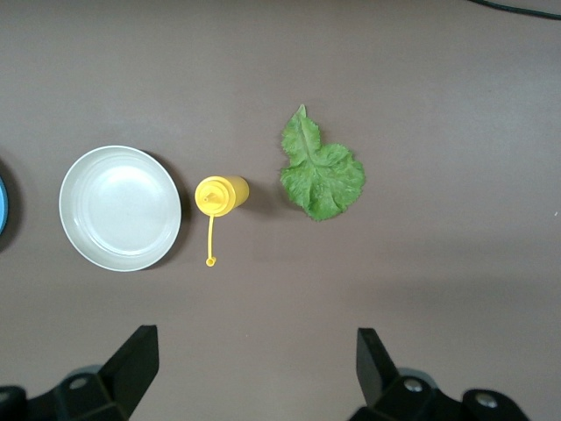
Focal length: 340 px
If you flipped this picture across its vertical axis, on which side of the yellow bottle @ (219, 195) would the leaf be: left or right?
left

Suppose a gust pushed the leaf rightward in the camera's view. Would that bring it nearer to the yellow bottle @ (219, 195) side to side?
no

